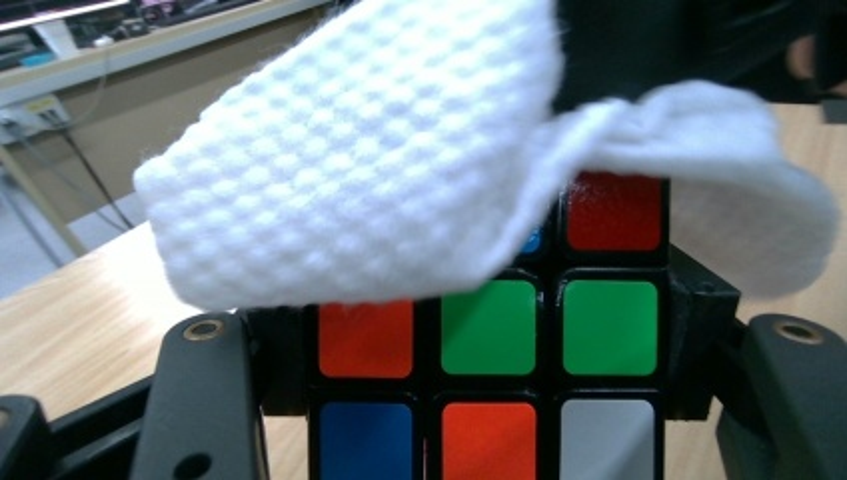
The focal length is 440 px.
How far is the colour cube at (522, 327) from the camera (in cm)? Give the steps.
Real span ≈ 6.0 cm
Endpoints: (306, 327), (666, 327)
Span in pixels = 666 − 306 = 360 px
Distance = focal length × real span ÷ span in pixels = 440 × 6.0 ÷ 360 = 7.3 cm
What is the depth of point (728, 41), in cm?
6.5
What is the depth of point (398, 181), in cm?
6.7
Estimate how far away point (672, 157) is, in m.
0.071
